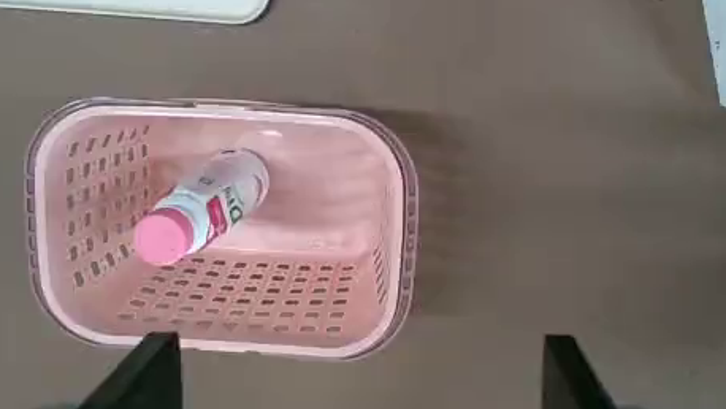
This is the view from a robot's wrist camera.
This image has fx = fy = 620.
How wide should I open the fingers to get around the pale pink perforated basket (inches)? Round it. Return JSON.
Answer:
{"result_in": 8}
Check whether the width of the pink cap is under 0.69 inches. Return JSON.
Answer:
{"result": false}
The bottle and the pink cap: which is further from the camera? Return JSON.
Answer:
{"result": "bottle"}
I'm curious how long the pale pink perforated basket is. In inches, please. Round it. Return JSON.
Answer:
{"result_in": 12}
